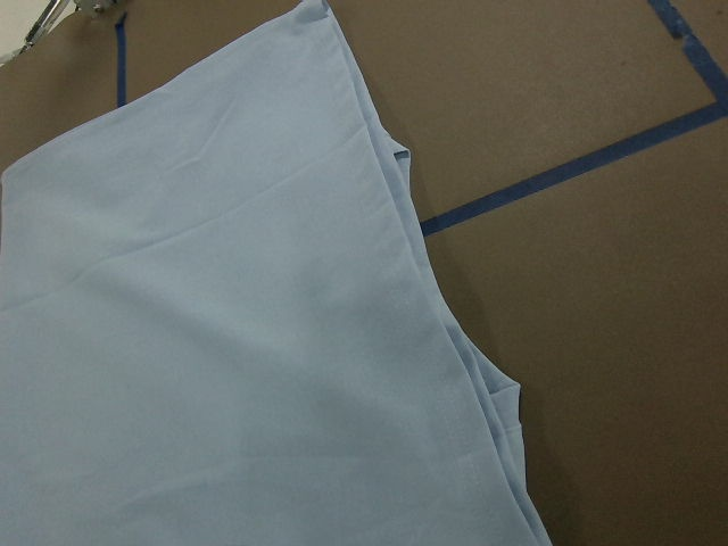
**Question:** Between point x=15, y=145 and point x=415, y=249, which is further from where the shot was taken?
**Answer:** point x=15, y=145

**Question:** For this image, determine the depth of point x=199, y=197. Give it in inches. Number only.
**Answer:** 15.4

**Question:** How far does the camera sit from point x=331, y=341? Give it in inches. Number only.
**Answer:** 12.0

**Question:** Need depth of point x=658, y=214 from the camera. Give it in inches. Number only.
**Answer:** 10.4

